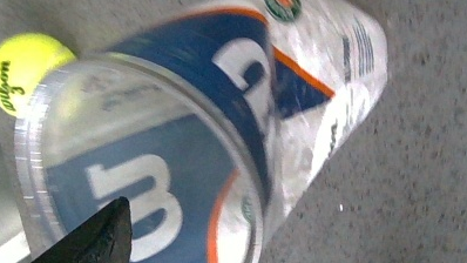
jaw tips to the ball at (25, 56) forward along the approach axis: 25.5 cm.
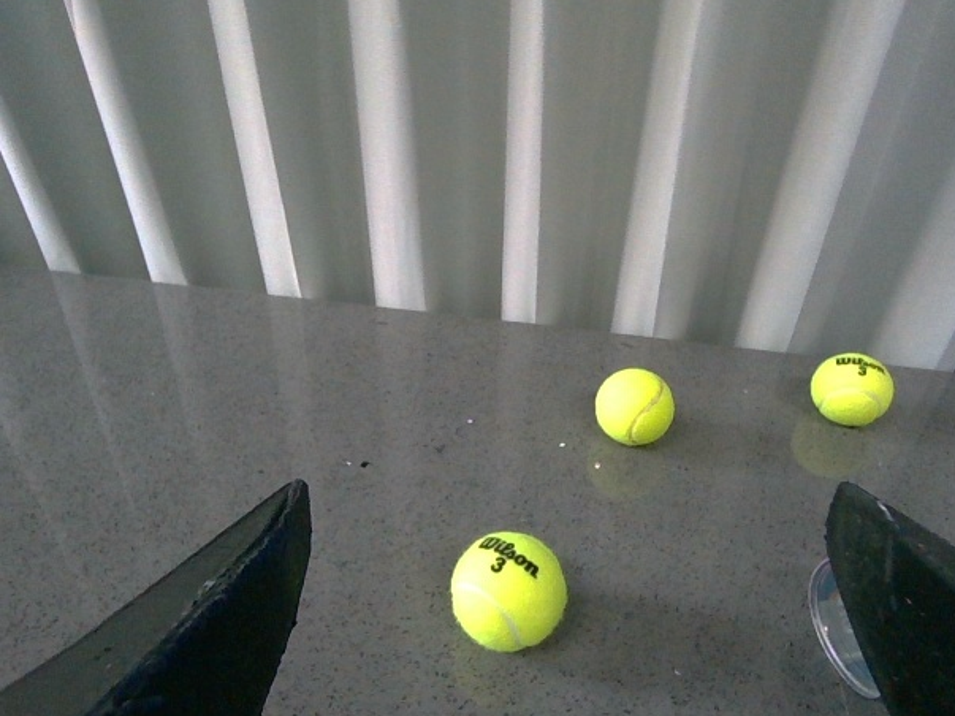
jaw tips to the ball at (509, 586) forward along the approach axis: 16.9 cm.
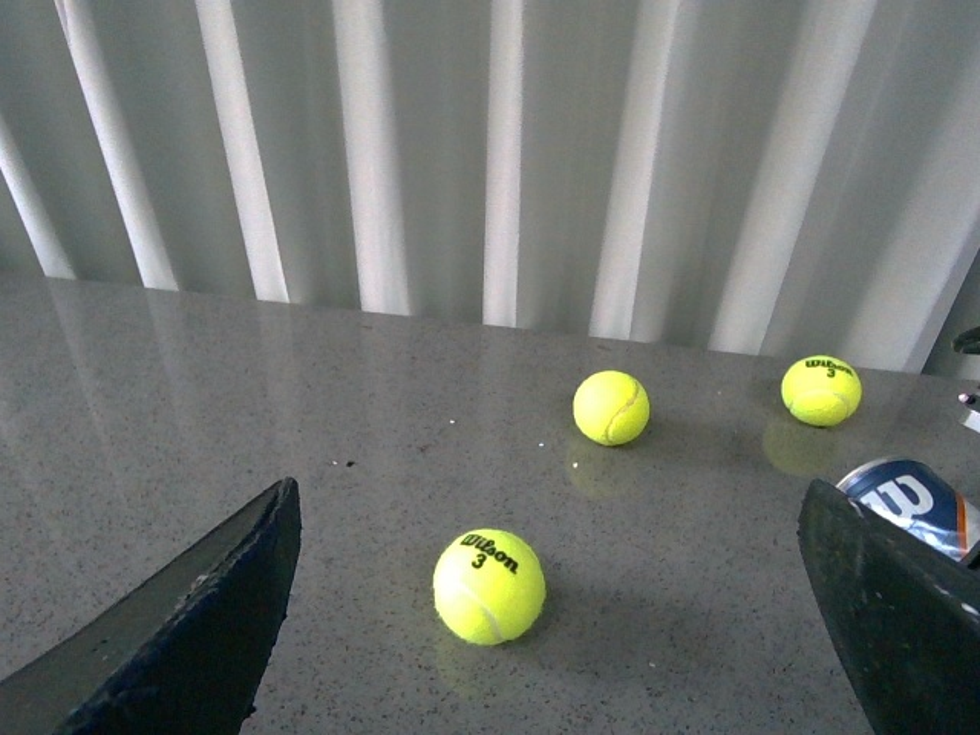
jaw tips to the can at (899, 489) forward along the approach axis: 19.6 cm.
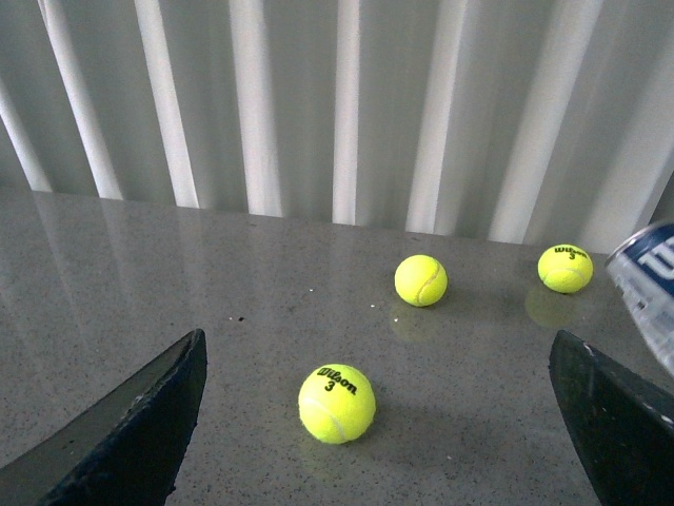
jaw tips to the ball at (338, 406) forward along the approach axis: 16.4 cm.
